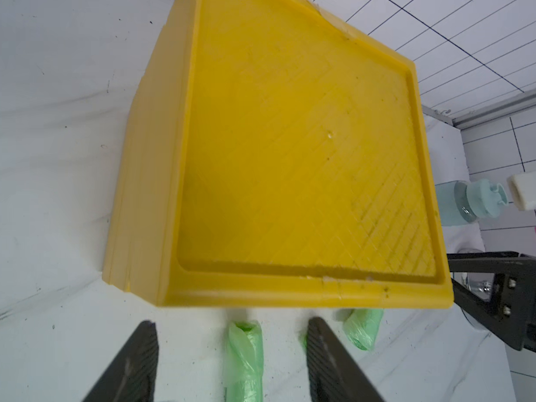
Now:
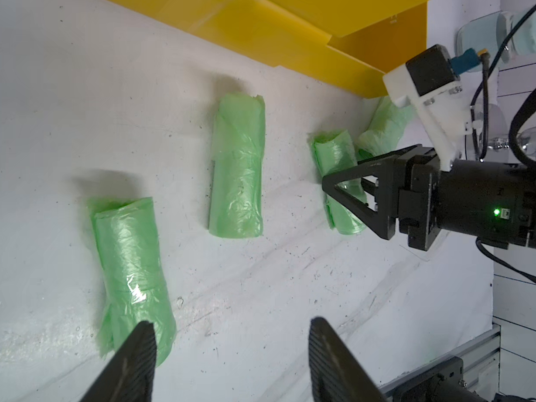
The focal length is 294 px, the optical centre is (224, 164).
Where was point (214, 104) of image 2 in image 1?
[225, 328]
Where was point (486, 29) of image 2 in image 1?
[448, 197]
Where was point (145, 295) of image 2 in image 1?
out of view
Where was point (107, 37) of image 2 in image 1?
[151, 303]
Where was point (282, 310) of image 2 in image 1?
out of view
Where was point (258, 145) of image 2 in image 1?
[258, 367]
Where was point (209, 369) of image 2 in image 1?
out of view
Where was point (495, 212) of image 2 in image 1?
moved
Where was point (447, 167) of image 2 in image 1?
moved
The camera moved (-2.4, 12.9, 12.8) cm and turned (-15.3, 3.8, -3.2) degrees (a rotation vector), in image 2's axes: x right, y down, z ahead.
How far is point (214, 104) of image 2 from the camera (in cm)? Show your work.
Match in image 1: (225, 328)
Lens distortion: small, but non-square pixels can throw off triangulation
Estimated depth ~ 25.0 cm
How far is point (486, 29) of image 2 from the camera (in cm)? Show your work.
Match in image 1: (448, 197)
Lens distortion: small, but non-square pixels can throw off triangulation
Estimated depth ~ 47.0 cm
